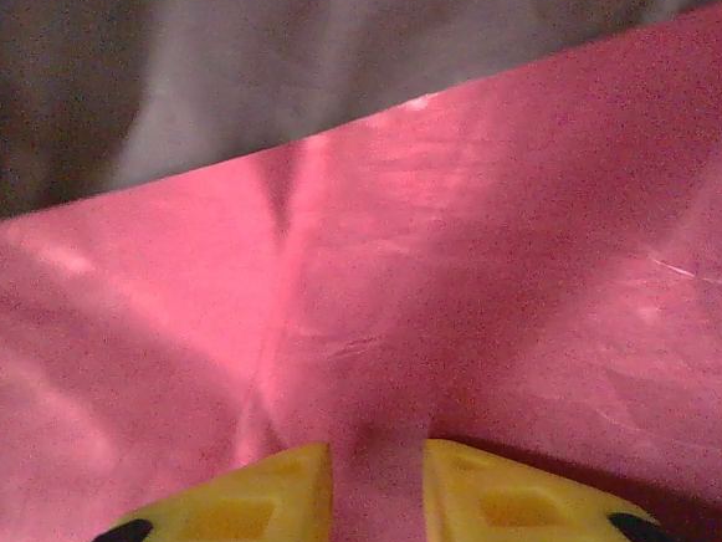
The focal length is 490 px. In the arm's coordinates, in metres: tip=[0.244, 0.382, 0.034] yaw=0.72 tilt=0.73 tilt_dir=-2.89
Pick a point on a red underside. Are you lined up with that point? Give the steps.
Red underside: at (467, 230)
Spot straight below the gripper: (387, 457)
Error right in the picture: about 0.016 m
Error up in the picture: about 0.044 m
Picture right, in the arm's axes = (cos(yaw), sin(yaw)) = (cos(0.72), sin(0.72)) = (0.752, 0.659)
Picture up, in the arm's axes = (-sin(yaw), cos(yaw)) = (-0.659, 0.752)
Move = error right * picture right + error up * picture up = 0.016 * (0.752, 0.659) + 0.044 * (-0.659, 0.752) = (-0.017, 0.044) m
Target = tip + move = (0.244, 0.382) + (-0.017, 0.044) = (0.227, 0.426) m
Distance to move = sqrt((-0.017)^2 + 0.044^2) = 0.047 m
Lined up (within 0.02 m)? 0.047 >= 0.02, so no
